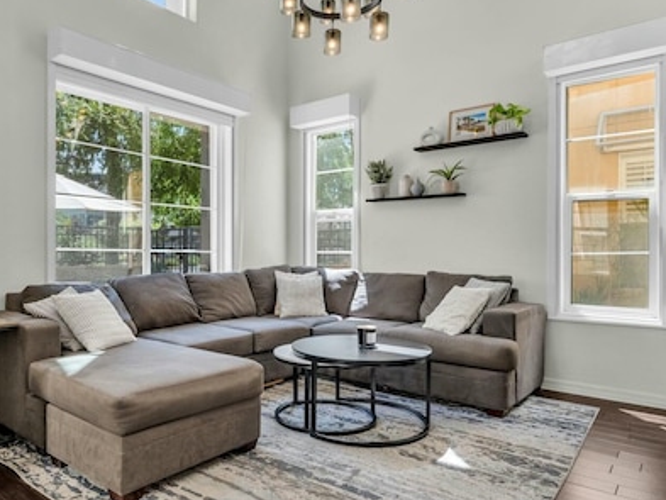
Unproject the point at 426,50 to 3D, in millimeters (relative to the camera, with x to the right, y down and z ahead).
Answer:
(820, -1826, 4983)

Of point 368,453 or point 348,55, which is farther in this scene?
point 348,55

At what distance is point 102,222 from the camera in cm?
408

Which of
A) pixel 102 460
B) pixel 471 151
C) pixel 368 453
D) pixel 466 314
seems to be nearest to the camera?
pixel 102 460

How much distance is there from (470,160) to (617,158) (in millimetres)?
1057

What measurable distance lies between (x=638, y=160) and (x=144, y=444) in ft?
12.8

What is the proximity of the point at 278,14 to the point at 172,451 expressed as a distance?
16.3 feet

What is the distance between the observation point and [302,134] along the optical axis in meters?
5.81

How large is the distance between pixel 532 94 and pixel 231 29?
9.38ft

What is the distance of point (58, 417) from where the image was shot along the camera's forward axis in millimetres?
2394

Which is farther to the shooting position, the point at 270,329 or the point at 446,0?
the point at 446,0

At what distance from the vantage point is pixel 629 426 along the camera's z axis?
3.53 metres

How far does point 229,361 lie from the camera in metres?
2.71

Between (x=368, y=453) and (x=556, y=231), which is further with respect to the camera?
(x=556, y=231)

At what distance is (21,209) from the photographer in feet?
11.3

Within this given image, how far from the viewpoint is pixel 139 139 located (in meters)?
4.39

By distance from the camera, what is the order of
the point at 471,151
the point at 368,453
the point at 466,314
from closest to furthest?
the point at 368,453, the point at 466,314, the point at 471,151

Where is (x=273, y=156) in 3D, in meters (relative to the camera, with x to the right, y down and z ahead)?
(-0.67, -1.01, 5.69)

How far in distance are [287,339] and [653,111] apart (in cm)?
315

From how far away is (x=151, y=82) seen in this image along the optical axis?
4.22 metres

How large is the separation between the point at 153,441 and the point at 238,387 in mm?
517

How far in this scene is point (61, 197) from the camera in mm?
3763

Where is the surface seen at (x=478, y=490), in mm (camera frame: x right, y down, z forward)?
(645, 1094, 2486)
